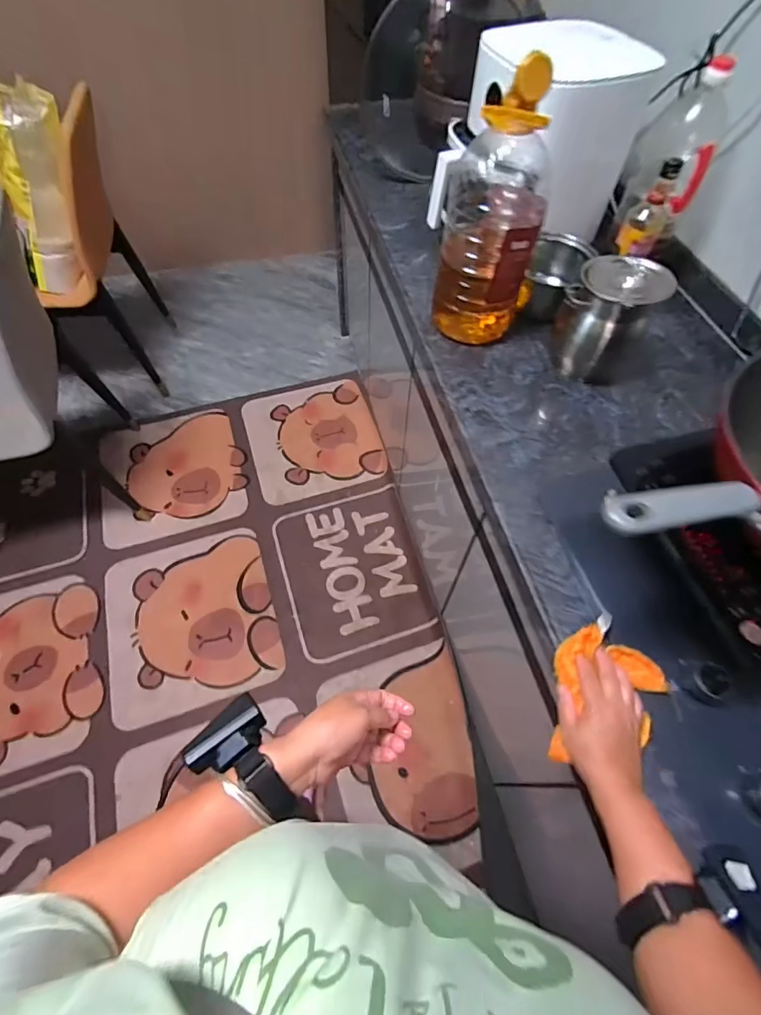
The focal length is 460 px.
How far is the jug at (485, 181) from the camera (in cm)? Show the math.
Edges: (529, 53), (489, 344)
Actual size ≈ 45.1 cm
Size in the image = √((529 - 489)² + (344 - 53)²) = 294 px
Distance from the camera = focal length · actual size / size in the image = 460 · 45.1 / 294 = 70.6 cm
